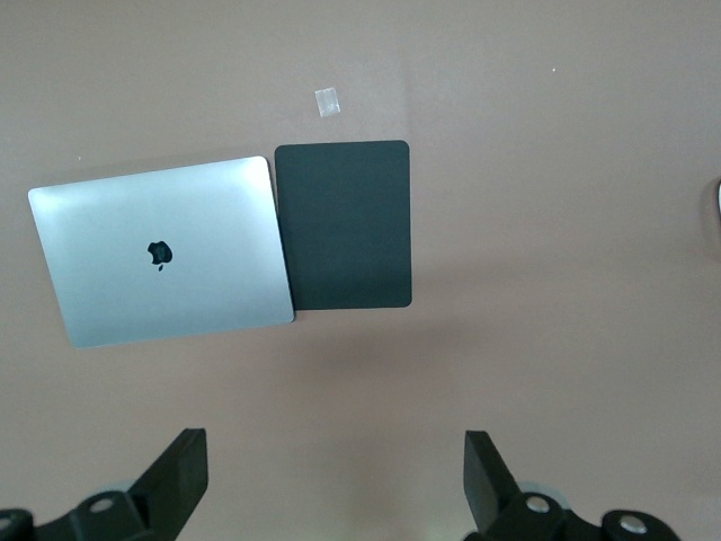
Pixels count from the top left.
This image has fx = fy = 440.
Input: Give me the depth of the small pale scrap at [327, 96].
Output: Around 20.1 inches.
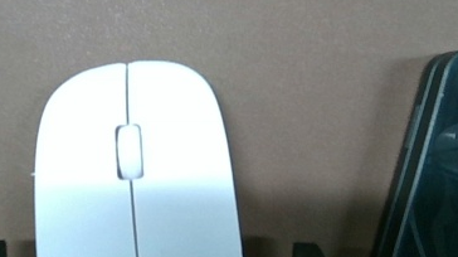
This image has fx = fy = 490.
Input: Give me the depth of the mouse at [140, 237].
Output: Around 5.2 inches.
